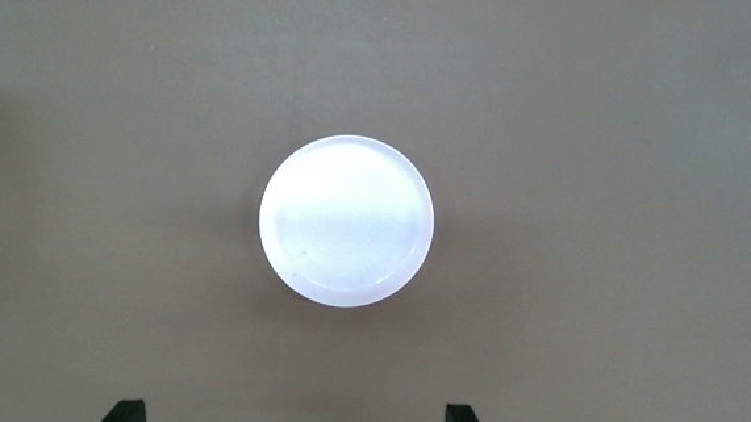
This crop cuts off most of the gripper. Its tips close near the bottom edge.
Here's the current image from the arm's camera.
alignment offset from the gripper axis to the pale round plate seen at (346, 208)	2.9 cm right, 3.8 cm up
